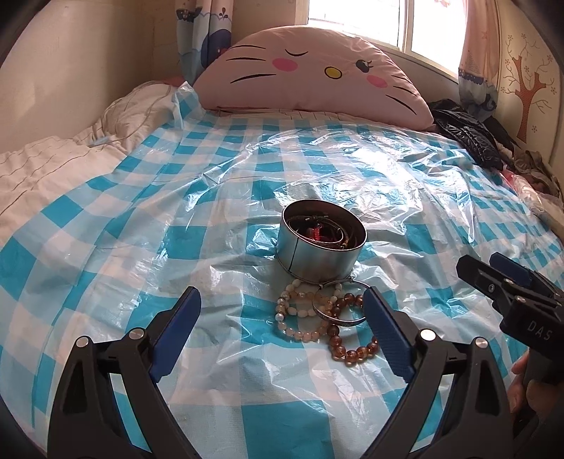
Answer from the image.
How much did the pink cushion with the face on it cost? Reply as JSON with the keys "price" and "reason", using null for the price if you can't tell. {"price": null, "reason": "The photo doesn't show what the cushion cost."}
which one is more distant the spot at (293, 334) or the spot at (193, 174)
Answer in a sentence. Of the spot at (293, 334) and the spot at (193, 174), the one farther from the camera is the spot at (193, 174).
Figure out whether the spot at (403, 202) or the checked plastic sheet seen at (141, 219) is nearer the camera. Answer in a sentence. Between the checked plastic sheet seen at (141, 219) and the spot at (403, 202), the one more in the foreground is the checked plastic sheet seen at (141, 219).
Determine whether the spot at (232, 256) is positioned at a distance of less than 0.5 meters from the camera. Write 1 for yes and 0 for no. 1
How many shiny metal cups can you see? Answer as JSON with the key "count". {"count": 1}
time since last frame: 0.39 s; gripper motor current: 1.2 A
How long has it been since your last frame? It has been 0.39 s since my last frame.
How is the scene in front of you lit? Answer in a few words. Brightly, with daylight from a window
